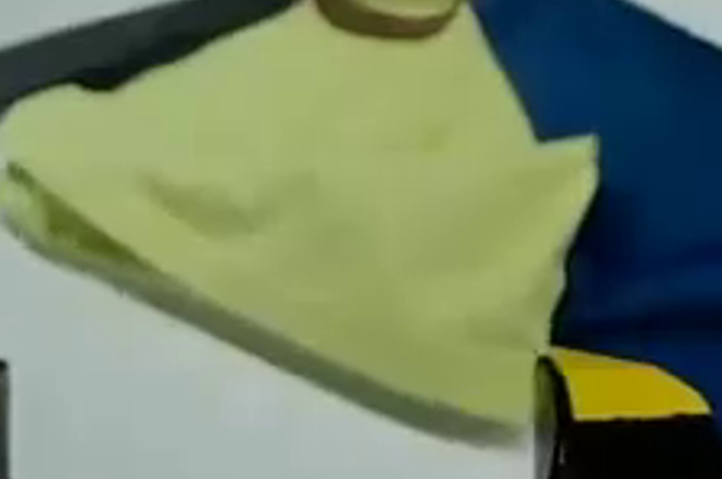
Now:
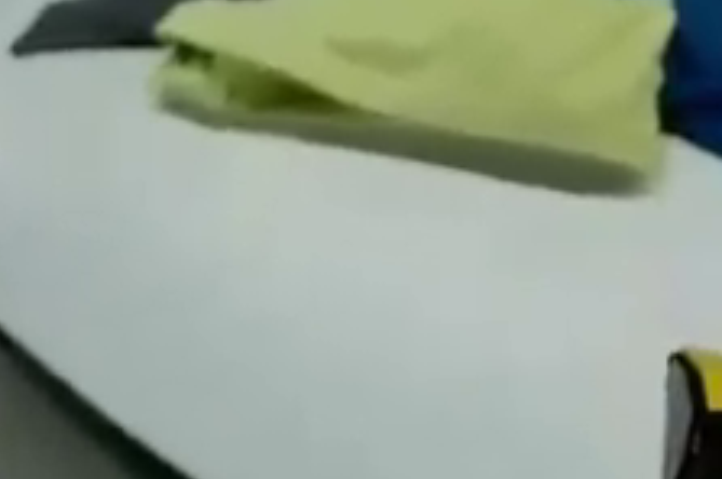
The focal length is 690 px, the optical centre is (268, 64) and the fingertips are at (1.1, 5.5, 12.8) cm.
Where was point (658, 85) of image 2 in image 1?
[557, 296]
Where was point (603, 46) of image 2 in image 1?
[495, 218]
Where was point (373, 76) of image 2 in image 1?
[195, 236]
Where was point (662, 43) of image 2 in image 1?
[572, 226]
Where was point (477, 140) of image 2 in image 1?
[308, 349]
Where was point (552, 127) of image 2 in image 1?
[407, 350]
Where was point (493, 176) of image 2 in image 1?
[344, 395]
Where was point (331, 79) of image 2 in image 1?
[143, 236]
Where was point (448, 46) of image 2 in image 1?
[296, 199]
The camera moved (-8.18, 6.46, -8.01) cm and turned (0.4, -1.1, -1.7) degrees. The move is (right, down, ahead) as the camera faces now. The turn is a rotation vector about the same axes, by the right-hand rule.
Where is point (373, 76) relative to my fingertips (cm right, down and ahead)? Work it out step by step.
Match in image 1: (195, 236)
Lens distortion: small
Corrected for the turn = (195, 236) rotated by (-0.4, 1.1, 1.7) degrees = (203, 239)
Parallax in x = 203 - 373 = -170 px
Pixels from centre = 203 - 268 = -65 px
Depth = (focal length * move right - pixels from centre * move ahead) / parallax = (690 * (-8.18) - (-65) * (-8.01)) / (-170) = (-5644.2 - 520.65) / (-170) = -6164.85 / (-170) = 36.3 cm
Right of the camera = (x - centre x) * depth / focal length = (373 - 268) * 36.3 / 690 = 5.5 cm
Down from the camera = (y - centre y) * depth / focal length = (76 - 64) * 36.3 / 690 = 0.6 cm
From the fingertips = (right, down, depth) - fingertips = (5.5, 0.6, 36.3) - (1.1, 5.5, 12.8) = (4.4, -4.9, 23.5) cm
Would the fingertips close on that exact spot? no
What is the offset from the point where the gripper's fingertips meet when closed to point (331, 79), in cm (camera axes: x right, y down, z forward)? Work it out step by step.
Match in image 1: (143, 236)
Lens distortion: small
Corrected for the turn = (143, 236) rotated by (-0.4, 1.1, 1.7) degrees = (151, 237)
Parallax in x = 151 - 331 = -180 px
Pixels from centre = 151 - 268 = -117 px
Depth = (focal length * move right - pixels from centre * move ahead) / parallax = (690 * (-8.18) - (-117) * (-8.01)) / (-180) = (-5644.2 - 937.17) / (-180) = -6581.37 / (-180) = 36.6 cm
Right of the camera = (x - centre x) * depth / focal length = (331 - 268) * 36.6 / 690 = 3.3 cm
Down from the camera = (y - centre y) * depth / focal length = (79 - 64) * 36.6 / 690 = 0.8 cm
From the fingertips = (right, down, depth) - fingertips = (3.3, 0.8, 36.6) - (1.1, 5.5, 12.8) = (2.2, -4.7, 23.8) cm
Would the fingertips close on that exact spot? no
